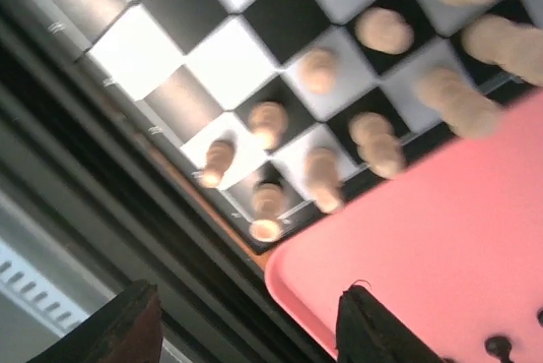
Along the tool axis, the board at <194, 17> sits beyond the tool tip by 11.4 cm.
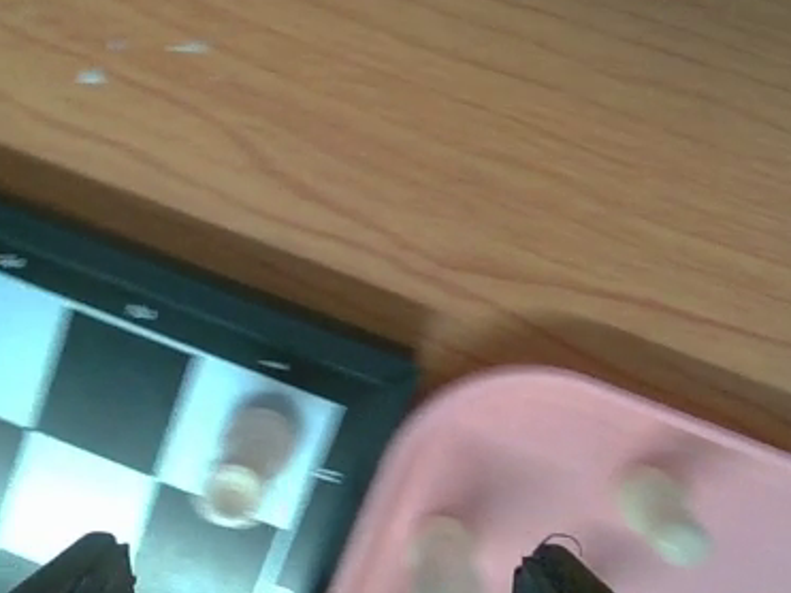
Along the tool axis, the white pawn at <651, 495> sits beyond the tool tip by 7.9 cm.
